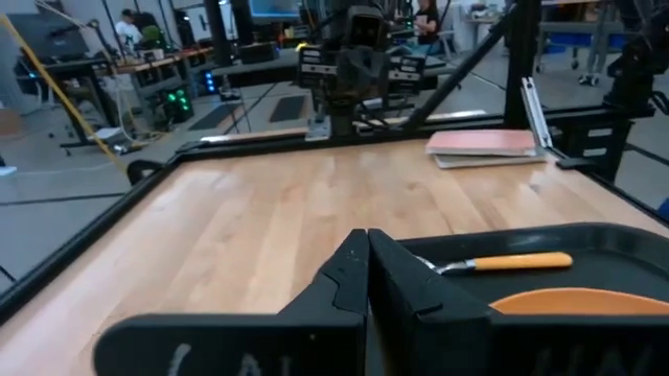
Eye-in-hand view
<question>Is the spot at column 114, row 29 set back farther from the camera than the spot at column 215, row 232?</question>
<answer>Yes</answer>
<question>Quick sanity check: the spot at column 79, row 207 more than 60 inches out from the camera?</question>
<answer>Yes</answer>
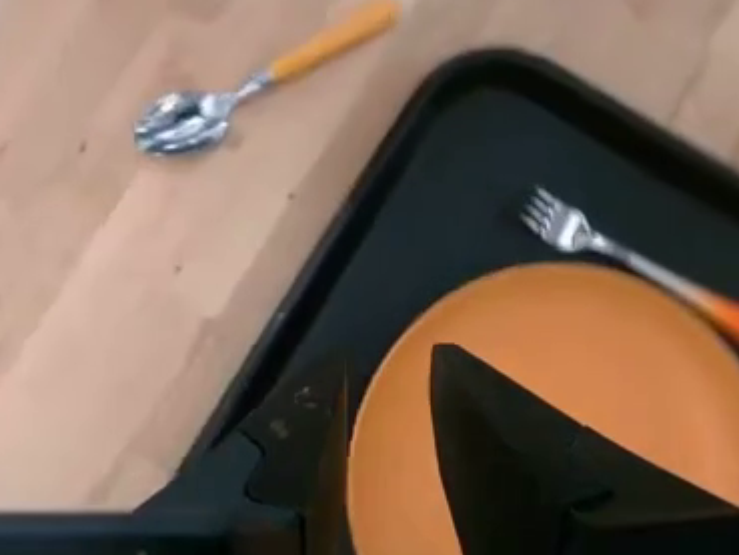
<question>Quick sanity check: the spot at column 633, row 301 more than 38 inches out from the camera?</question>
<answer>No</answer>
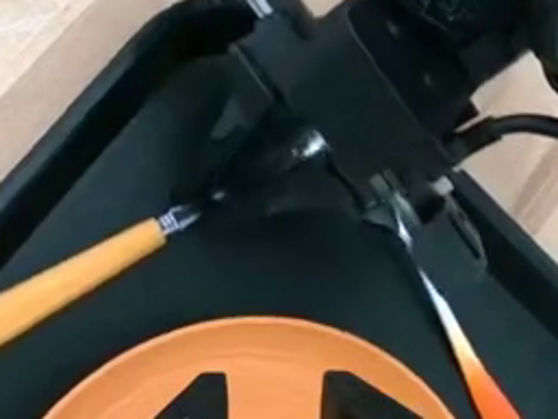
<question>Quick sanity check: the spot at column 352, row 333 more than 9 inches out from the camera?</question>
<answer>Yes</answer>
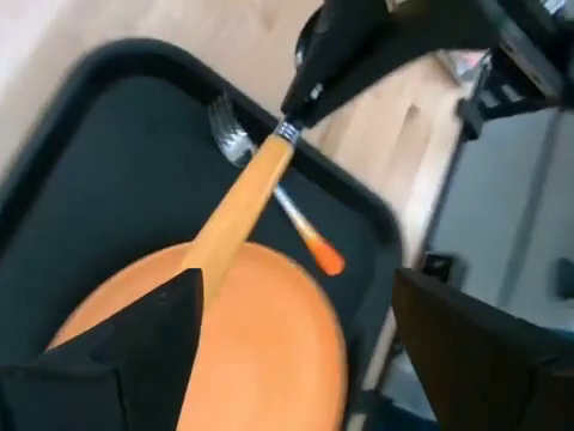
<question>Quick sanity check: the spot at column 312, row 158 more than 20 inches out from the camera?</question>
<answer>No</answer>
